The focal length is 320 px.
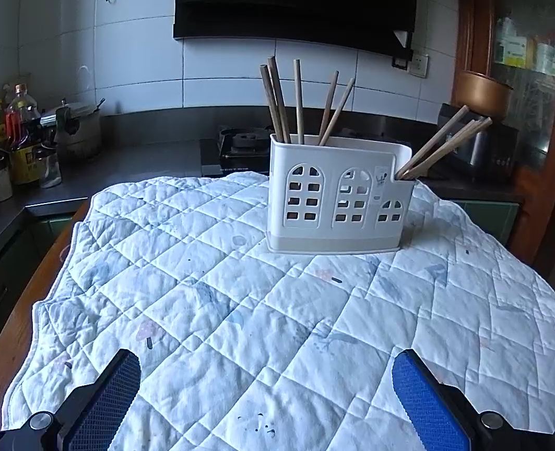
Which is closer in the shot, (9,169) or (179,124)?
(9,169)

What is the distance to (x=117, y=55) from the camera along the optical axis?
0.931 metres

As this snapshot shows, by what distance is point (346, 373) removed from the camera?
24.9 cm

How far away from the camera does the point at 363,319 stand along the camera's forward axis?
0.312 m

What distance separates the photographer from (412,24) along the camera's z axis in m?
1.025

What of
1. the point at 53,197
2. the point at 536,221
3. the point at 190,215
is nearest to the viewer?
the point at 190,215

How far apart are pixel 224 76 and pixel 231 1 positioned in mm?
290

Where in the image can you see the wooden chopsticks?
(299, 103)

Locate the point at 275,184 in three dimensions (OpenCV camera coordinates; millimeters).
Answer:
(-2, -50, 385)

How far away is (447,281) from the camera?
388mm

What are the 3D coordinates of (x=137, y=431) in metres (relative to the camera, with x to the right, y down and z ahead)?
(-0.102, 0.147, 0.182)

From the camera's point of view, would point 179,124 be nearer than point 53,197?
No

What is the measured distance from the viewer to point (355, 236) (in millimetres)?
421

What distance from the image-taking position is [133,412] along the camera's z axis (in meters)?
0.197

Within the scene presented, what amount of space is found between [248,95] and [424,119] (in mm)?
800

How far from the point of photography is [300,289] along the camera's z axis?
35.2 cm

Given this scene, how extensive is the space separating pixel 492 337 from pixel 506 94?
39.14 inches

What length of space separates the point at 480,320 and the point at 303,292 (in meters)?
0.219

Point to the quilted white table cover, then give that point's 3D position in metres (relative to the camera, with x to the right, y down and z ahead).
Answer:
(262, 343), at (-0.013, 0.106, 0.277)
